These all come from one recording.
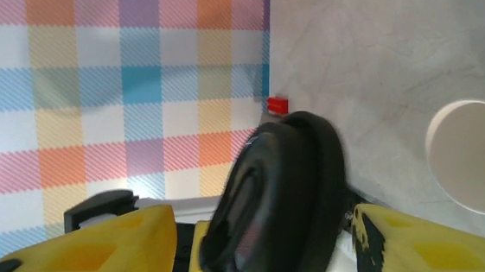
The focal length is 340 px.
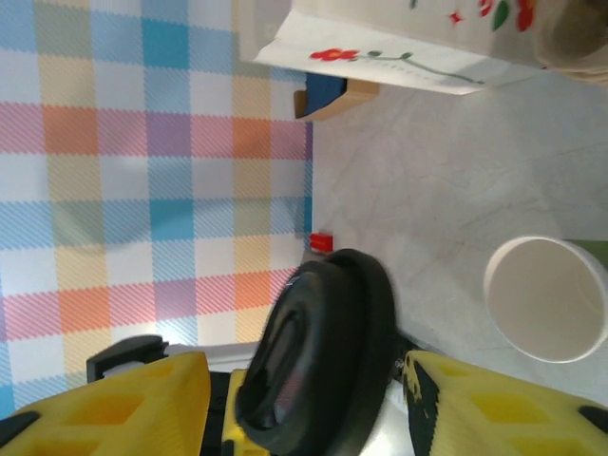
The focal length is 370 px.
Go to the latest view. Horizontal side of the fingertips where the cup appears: right
